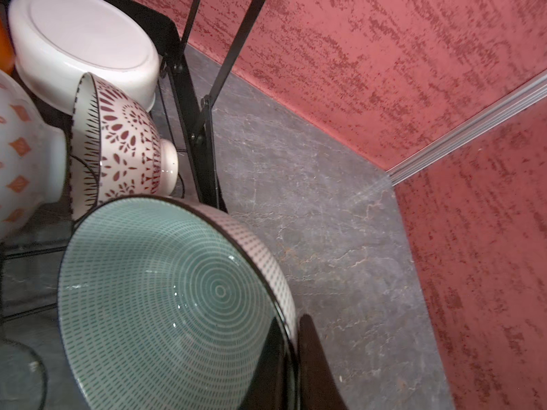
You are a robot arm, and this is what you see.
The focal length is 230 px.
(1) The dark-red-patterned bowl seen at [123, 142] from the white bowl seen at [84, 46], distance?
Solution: 123mm
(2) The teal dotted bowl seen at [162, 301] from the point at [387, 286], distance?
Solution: 404mm
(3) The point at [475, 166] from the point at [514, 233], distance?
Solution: 161mm
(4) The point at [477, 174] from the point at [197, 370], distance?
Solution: 651mm
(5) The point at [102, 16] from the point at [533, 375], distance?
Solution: 740mm
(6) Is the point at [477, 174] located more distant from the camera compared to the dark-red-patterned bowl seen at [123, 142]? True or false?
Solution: true
